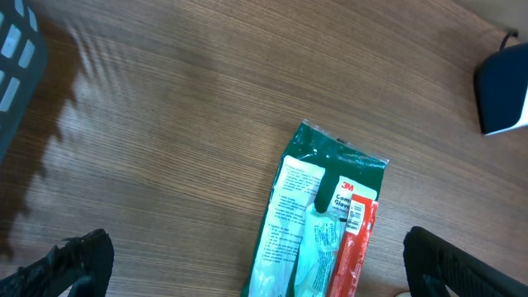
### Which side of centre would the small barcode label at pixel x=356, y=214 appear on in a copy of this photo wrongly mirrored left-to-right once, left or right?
left

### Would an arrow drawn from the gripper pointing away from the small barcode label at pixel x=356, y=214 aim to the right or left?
left

